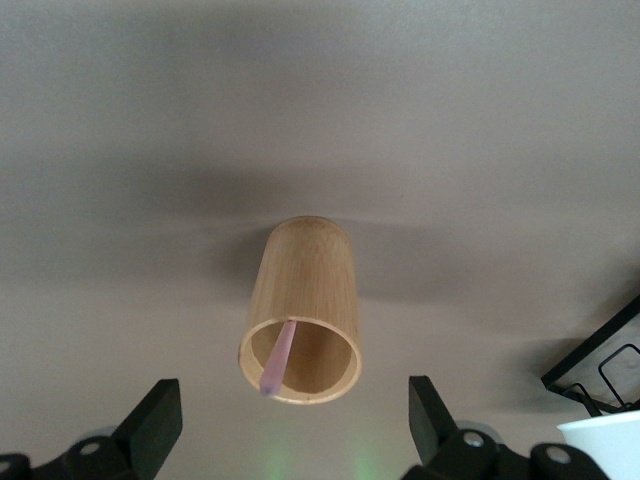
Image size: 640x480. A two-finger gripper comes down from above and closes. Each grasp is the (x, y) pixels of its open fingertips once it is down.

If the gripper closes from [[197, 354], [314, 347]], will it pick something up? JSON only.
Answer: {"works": false, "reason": "off_balance"}

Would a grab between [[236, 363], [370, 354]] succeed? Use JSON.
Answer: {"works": true}

